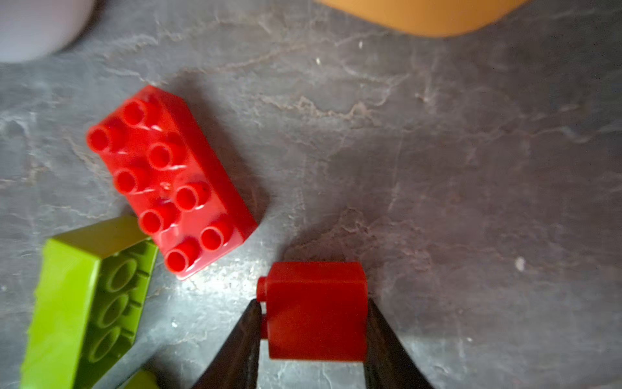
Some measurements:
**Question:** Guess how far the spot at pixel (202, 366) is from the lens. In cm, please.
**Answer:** It's 11.2 cm away.

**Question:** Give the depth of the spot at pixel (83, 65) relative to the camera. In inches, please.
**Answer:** 3.8 in.

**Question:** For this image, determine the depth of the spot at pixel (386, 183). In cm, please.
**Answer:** The spot at pixel (386, 183) sits about 9.6 cm away.

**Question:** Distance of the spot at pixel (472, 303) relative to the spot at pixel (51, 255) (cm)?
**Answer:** My estimate is 16.8 cm.

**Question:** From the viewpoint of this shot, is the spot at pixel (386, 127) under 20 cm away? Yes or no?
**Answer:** Yes.

